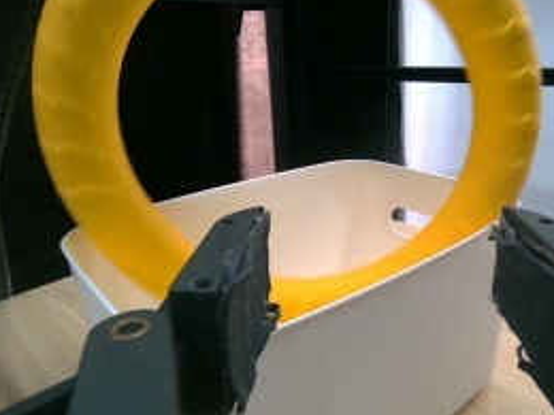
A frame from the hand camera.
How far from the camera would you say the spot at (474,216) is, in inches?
10.4 inches

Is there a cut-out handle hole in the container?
Yes, there is a handle hole in one of its sides.

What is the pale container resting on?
A light wooden surface.

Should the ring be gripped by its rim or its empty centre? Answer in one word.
Rim

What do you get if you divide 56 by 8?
Dividing 56 by 8 gives 7.

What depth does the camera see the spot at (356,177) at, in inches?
16.4 inches

